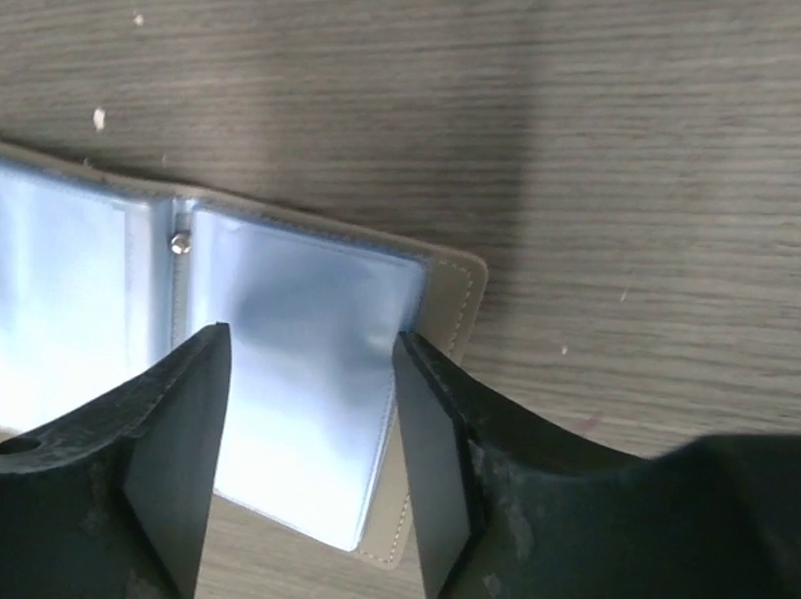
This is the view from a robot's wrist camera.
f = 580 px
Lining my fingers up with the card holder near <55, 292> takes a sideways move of 74 mm left.
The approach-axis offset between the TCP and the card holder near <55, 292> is 22 mm.
